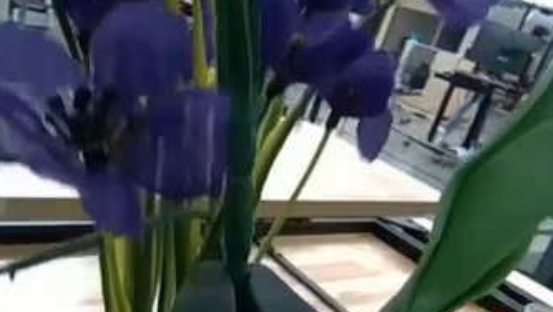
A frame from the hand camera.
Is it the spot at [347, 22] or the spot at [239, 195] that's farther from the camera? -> In this photo, of the spot at [347, 22] and the spot at [239, 195], the more distant one is the spot at [347, 22].
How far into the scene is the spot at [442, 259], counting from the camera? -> From the viewpoint of this photo, the spot at [442, 259] is 4.3 in away.
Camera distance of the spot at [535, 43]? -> The distance between the camera and the spot at [535, 43] comes out to 215.8 in.
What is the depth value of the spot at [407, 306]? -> By my estimate, the spot at [407, 306] is 4.4 in from the camera.
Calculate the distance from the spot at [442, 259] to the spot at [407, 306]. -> distance from the spot at [442, 259] to the spot at [407, 306] is roughly 0.5 in
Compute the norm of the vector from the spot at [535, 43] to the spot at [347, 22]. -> Straight-line distance, the spot at [535, 43] to the spot at [347, 22]: 233.1 in.
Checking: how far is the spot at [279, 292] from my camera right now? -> The spot at [279, 292] appears at a camera distance of 3.6 in.
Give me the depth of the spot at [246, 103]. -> By my estimate, the spot at [246, 103] is 4.0 in from the camera.
